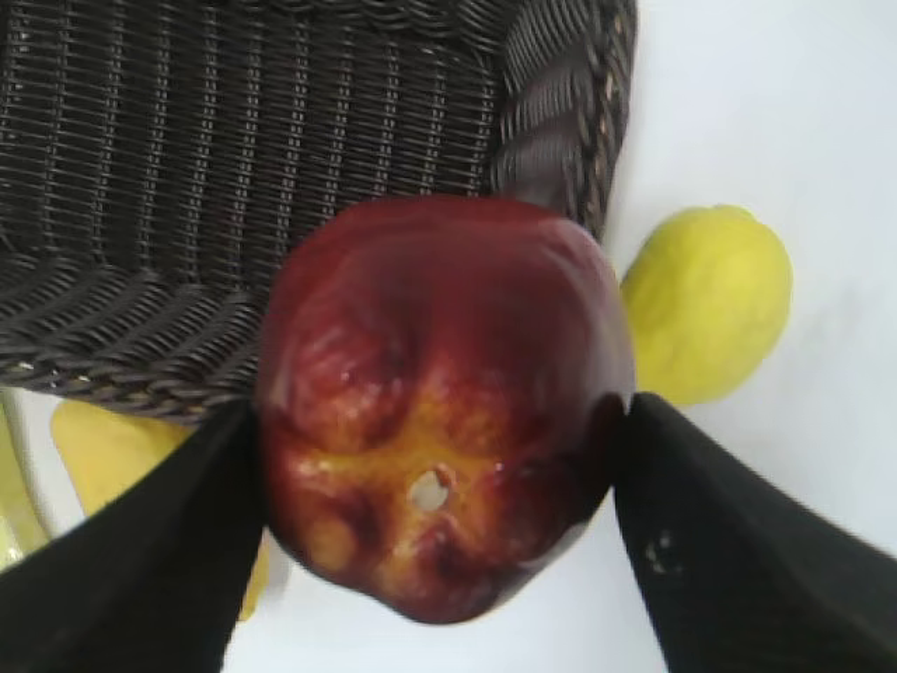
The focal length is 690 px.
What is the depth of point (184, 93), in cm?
29.6
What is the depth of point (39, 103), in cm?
30.1
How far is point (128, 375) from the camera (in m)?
0.222
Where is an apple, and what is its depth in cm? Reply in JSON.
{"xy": [442, 401], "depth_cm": 9.0}
